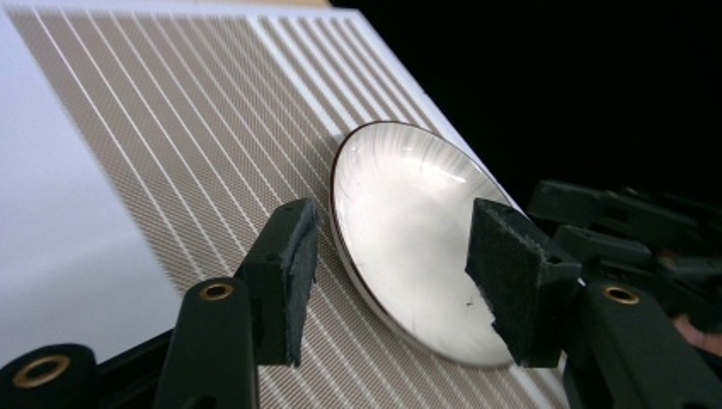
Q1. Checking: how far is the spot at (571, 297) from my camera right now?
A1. Approx. 7.2 centimeters

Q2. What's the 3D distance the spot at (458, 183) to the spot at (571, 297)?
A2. Approx. 24.9 centimeters

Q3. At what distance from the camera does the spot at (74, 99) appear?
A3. Approx. 19.3 centimeters

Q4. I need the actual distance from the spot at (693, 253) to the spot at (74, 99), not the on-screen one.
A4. Approx. 34.8 centimeters

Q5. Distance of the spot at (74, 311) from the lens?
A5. Approx. 14.7 centimeters

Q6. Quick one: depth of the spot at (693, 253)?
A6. Approx. 20.6 centimeters

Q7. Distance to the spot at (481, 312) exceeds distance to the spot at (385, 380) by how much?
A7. Approx. 6.2 centimeters

